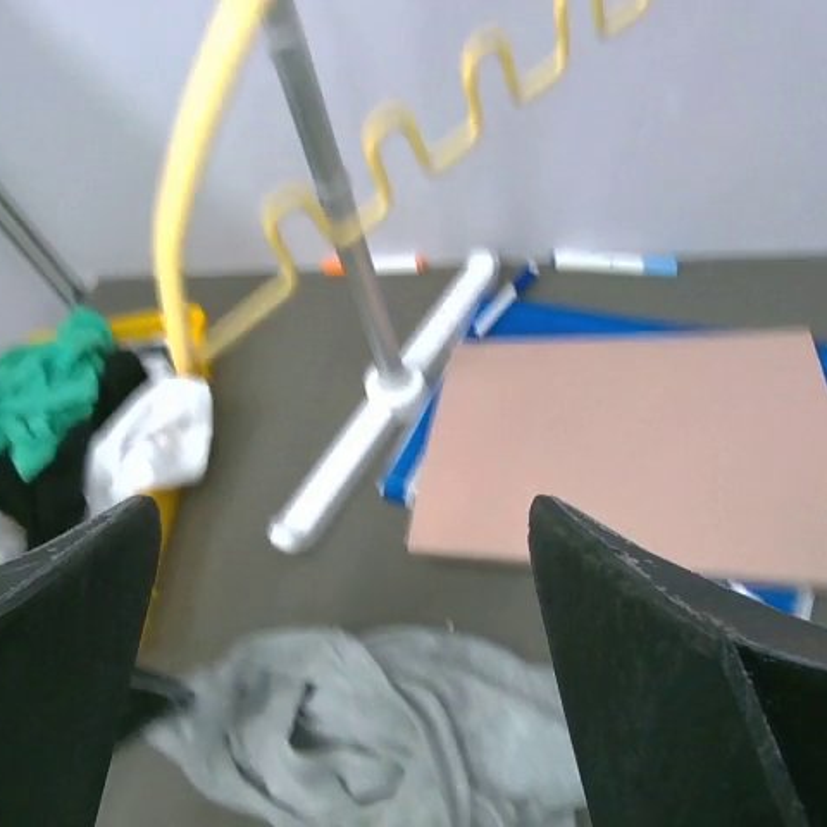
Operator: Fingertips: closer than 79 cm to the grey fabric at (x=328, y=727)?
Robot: Yes
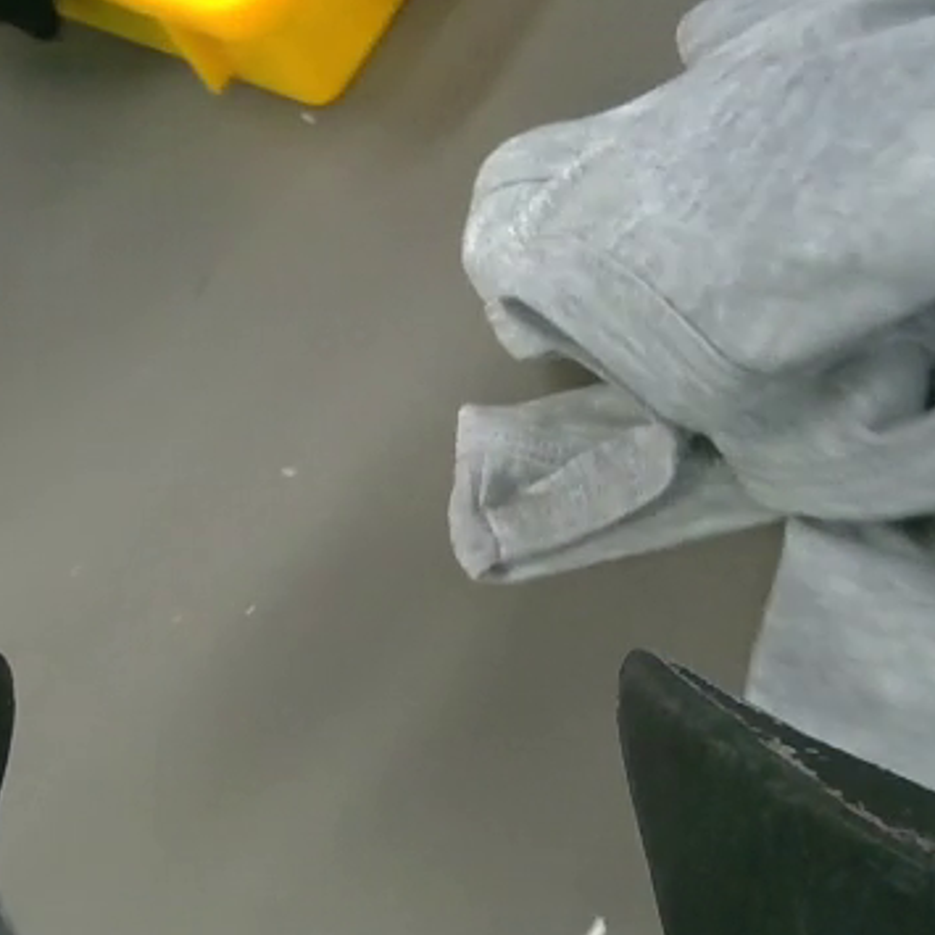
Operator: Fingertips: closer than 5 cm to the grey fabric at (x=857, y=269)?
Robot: No
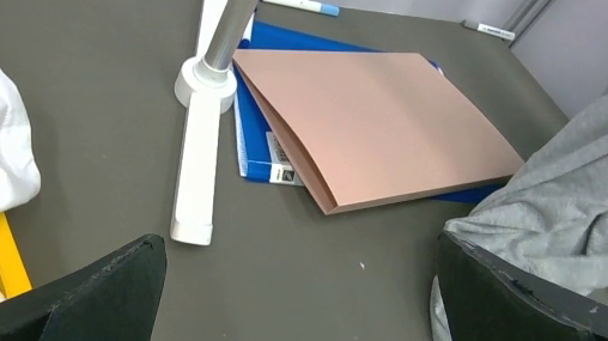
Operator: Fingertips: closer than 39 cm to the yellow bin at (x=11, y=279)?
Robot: Yes
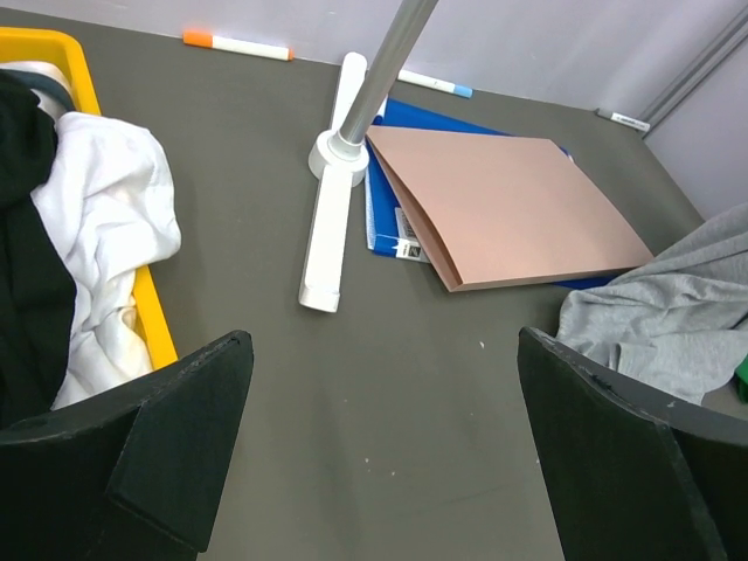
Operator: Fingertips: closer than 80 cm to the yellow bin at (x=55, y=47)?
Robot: Yes
